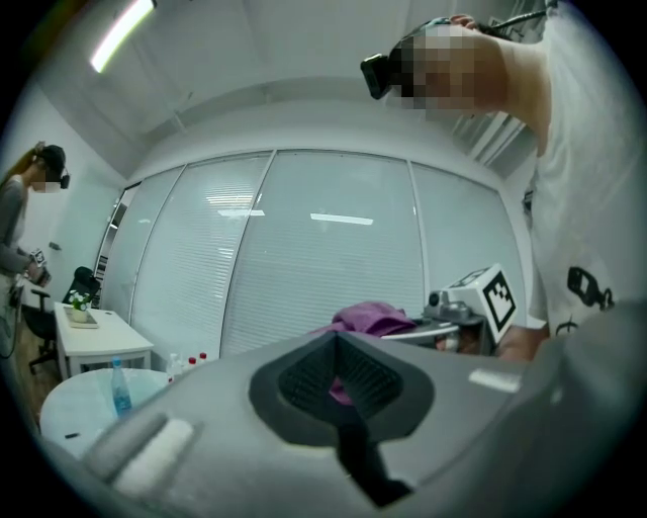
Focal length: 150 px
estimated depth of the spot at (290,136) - 118.5 centimetres
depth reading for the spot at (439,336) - 11.8 centimetres
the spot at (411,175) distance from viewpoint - 104.5 centimetres
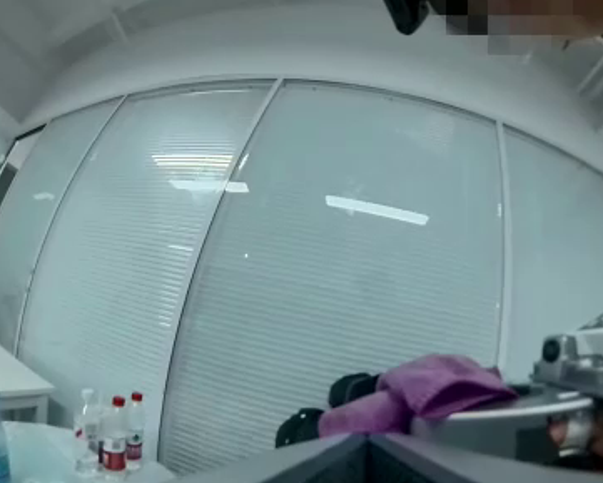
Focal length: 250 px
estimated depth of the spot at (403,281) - 80.1 centimetres
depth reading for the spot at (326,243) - 90.4 centimetres
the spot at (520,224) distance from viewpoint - 82.9 centimetres
